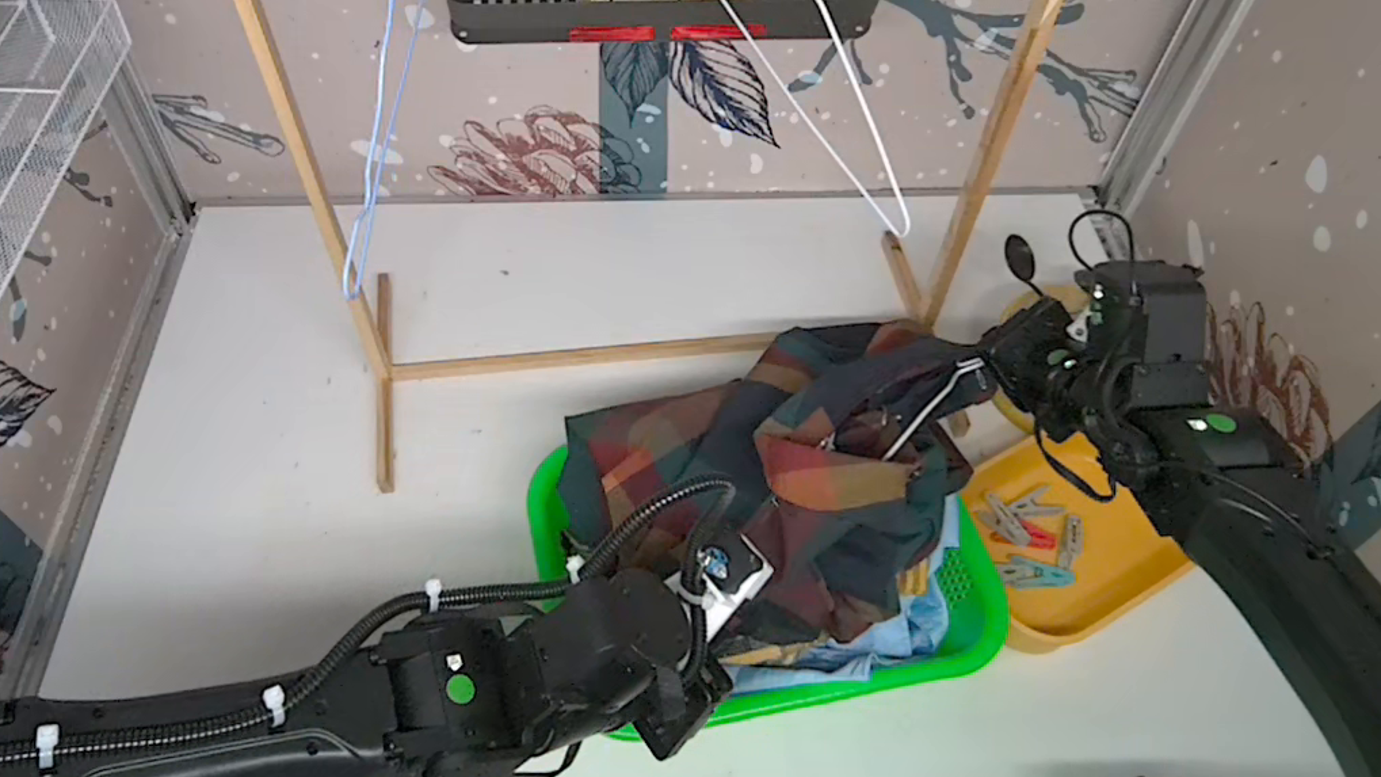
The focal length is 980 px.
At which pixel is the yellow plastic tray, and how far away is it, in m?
(1069, 558), 0.924 m
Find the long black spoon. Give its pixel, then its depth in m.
(1018, 254), 1.073 m
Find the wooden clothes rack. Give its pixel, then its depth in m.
(912, 328), 0.966 m
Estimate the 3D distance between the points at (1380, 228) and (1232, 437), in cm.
47.6
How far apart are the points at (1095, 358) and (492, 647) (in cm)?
42.9
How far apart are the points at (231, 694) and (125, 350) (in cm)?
78.5
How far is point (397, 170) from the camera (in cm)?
125.4
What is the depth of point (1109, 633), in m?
0.83
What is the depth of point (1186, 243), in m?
1.15
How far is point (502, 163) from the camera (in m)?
1.25
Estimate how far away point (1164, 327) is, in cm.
60.9
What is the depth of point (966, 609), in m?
0.84
